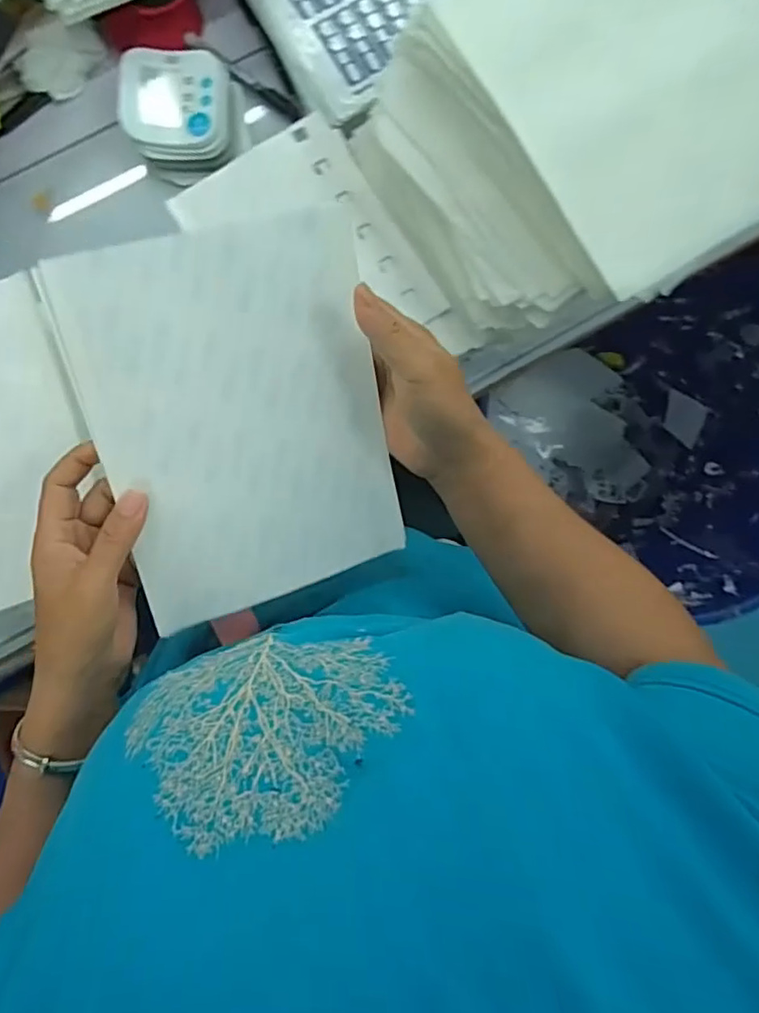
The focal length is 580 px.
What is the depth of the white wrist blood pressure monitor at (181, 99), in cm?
59.4
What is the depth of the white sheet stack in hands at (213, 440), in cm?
34.6
